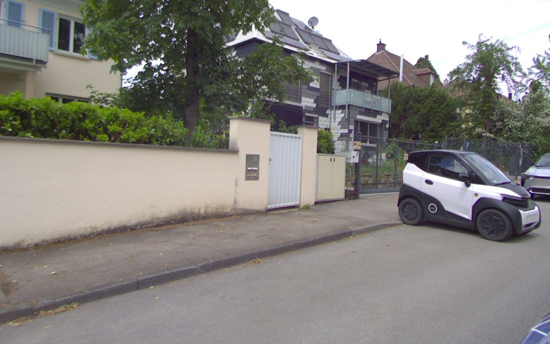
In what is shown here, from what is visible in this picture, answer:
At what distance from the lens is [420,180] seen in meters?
7.81

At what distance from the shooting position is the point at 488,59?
23146 millimetres

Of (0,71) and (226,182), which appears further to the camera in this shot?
(0,71)

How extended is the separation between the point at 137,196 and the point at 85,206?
0.81 meters

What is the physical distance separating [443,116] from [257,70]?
21103 millimetres

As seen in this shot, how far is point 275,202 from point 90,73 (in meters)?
9.88

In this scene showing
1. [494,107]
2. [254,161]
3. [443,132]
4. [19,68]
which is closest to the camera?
[254,161]

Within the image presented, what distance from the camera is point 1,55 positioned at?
9.87 meters

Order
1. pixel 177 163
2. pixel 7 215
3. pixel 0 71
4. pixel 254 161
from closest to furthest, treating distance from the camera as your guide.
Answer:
pixel 7 215 < pixel 177 163 < pixel 254 161 < pixel 0 71

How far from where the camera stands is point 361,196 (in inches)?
412

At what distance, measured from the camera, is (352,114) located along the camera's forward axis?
22.5 meters

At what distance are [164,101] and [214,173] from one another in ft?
8.56

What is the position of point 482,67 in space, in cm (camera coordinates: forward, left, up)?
(2382, -1318, 643)

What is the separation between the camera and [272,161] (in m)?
8.07

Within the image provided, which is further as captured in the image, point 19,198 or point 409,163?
point 409,163

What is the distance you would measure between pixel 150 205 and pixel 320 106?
17893mm

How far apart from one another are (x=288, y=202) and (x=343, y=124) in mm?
15209

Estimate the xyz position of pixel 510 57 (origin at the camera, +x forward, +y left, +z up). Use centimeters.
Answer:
(2309, -1450, 681)

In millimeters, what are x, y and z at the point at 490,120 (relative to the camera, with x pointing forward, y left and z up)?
(24108, -13740, 3193)

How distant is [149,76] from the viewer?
9.10 m

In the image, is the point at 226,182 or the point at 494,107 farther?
the point at 494,107

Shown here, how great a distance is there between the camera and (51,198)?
5009 millimetres

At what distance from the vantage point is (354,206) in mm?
8937
